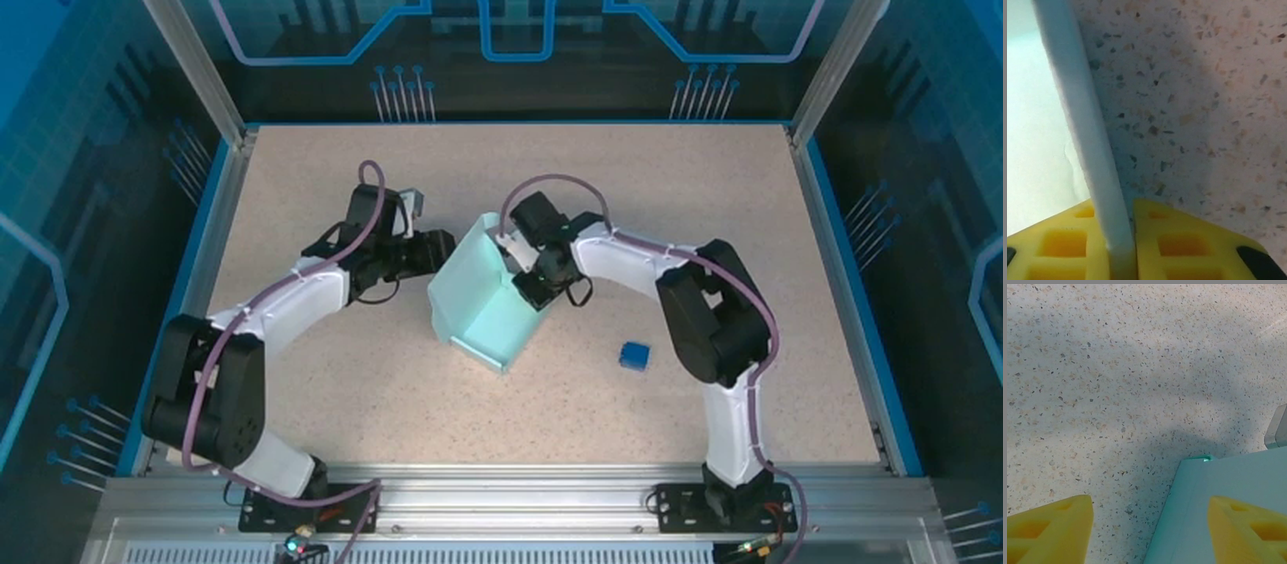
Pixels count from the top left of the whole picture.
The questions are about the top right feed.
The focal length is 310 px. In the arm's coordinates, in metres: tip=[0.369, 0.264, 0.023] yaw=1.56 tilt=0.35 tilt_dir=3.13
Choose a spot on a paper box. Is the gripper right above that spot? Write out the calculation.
Paper box: pixel (1017, 141)
Going straight down, the gripper lands at: (1125, 194)
Error right in the picture ≈ -0.036 m
Error up in the picture ≈ 0.020 m
Picture right, in the arm's axes = (cos(yaw), sin(yaw)) = (cos(1.56), sin(1.56)) = (0.011, 1.000)
Picture up, in the arm's axes = (-sin(yaw), cos(yaw)) = (-1.000, 0.011)
Move = error right × picture right + error up × picture up = -0.036 × (0.011, 1.000) + 0.020 × (-1.000, 0.011) = (-0.020, -0.036) m
New position = tip + move = (0.369, 0.264) + (-0.020, -0.036) = (0.349, 0.228) m
Length of the move = √((-0.020)² + (-0.036)²) = 0.041 m
Lined up (within 0.02 m)? 0.041 ≥ 0.02, so no
